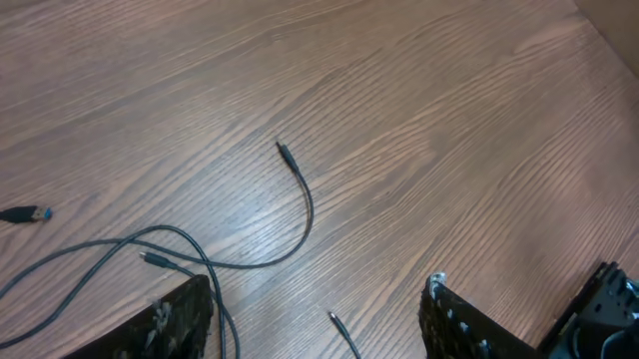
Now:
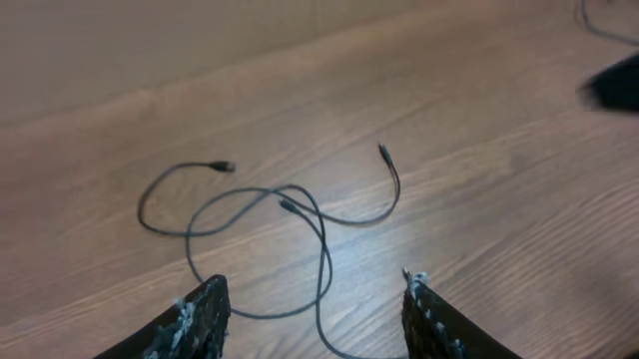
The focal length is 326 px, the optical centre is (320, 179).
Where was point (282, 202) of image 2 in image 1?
[145, 256]
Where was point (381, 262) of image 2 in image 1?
[302, 309]
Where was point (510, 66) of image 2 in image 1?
[419, 17]
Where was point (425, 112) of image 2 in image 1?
[330, 87]
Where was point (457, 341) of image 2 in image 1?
on the gripper
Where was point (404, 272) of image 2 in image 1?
[331, 317]
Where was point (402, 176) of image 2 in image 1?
[313, 183]
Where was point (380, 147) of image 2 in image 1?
[279, 146]
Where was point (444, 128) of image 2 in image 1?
[356, 107]
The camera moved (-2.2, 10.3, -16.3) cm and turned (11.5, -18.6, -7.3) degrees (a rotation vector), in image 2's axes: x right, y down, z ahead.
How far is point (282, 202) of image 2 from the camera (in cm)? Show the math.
In image 1: (145, 256)
Lens distortion: small
Corrected for the turn = (145, 256) rotated by (-11.5, 18.6, 7.3) degrees = (247, 300)
Shift in y = 300 - 202 = 98 px
Pixels from centre = 300 - 179 = 121 px
Depth = (focal length * move down - pixels from centre * move ahead) / shift = (326 * 10.3 - 121 * (-16.3)) / 98 = (3357.8 - (-1972.3)) / 98 = 5330.1 / 98 = 54.4 cm
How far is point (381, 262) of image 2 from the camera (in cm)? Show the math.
In image 1: (302, 309)
Lens distortion: small
Corrected for the turn = (302, 309) rotated by (-11.5, 18.6, 7.3) degrees = (390, 402)
Shift in y = 402 - 262 = 140 px
Pixels from centre = 402 - 179 = 223 px
Depth = (focal length * move down - pixels from centre * move ahead) / shift = (326 * 10.3 - 223 * (-16.3)) / 140 = (3357.8 - (-3634.9)) / 140 = 6992.7 / 140 = 49.9 cm
